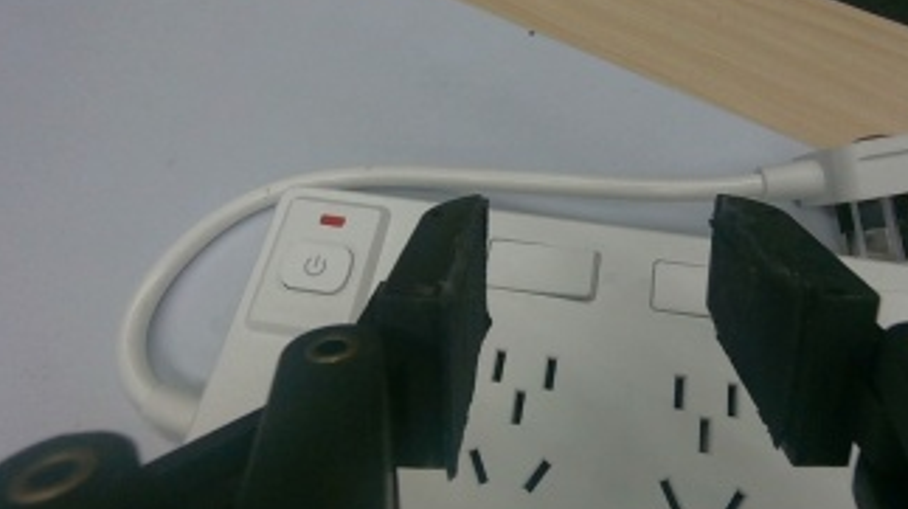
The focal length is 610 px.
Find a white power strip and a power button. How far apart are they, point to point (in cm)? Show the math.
White power strip: at (619, 454), depth ≈ 14.0 cm
Power button: at (319, 262), depth ≈ 16.0 cm
Offset across the image ≈ 8.7 cm
Depth offset = 16.0 - 14.0 = 2.0 cm
Distance = √(offset across the image² + depth offset²) = √(8.7² + 2.0²) = 8.9 cm
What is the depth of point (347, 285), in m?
0.16
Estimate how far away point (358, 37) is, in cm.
23.3
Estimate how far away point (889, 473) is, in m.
0.07
